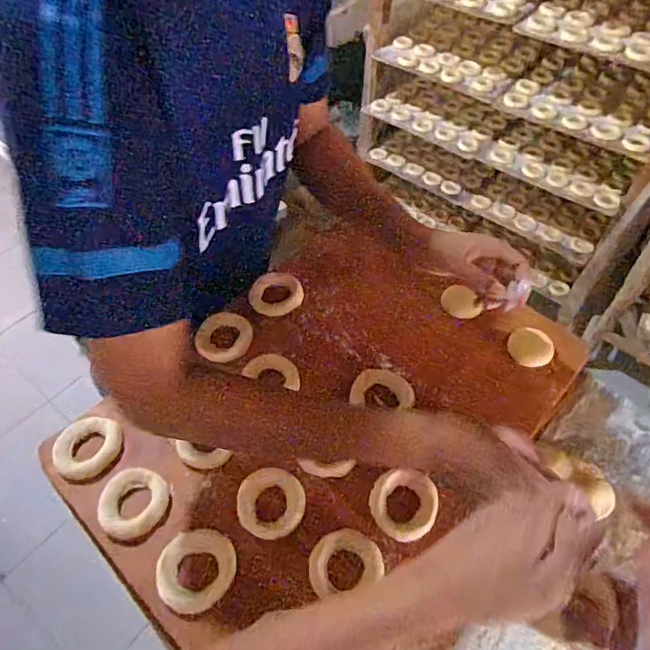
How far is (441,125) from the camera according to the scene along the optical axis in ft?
5.422

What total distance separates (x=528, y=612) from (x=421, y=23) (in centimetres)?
188.4

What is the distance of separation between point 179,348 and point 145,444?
0.125 meters

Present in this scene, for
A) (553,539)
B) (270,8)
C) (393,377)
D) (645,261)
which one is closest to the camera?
(553,539)

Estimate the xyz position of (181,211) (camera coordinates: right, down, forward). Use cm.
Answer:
(-14.9, -11.8, 52.1)

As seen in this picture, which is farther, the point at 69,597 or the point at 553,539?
the point at 69,597

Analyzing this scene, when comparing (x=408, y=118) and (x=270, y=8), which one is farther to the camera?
(x=408, y=118)

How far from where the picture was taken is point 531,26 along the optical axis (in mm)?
1258

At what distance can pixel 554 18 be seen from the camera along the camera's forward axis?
50.60 inches

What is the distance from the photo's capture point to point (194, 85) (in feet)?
1.592

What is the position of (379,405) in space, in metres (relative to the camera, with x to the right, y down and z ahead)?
(0.069, 0.102, 0.636)

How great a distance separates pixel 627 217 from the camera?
148.0cm

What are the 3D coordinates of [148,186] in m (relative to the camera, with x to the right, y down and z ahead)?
(-0.167, -0.130, 0.474)

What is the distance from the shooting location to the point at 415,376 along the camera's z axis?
66.8 centimetres

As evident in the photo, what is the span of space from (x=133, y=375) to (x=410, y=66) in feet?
4.503

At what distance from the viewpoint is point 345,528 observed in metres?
0.543

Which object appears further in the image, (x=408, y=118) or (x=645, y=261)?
(x=408, y=118)

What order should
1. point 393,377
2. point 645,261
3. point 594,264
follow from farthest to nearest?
point 594,264
point 645,261
point 393,377

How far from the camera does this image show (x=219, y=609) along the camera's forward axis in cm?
50.3

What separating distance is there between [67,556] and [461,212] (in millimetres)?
1825

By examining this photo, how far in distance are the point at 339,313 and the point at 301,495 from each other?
0.272 m

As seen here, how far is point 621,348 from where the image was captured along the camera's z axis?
5.567 ft

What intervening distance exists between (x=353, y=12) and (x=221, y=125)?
1.406m
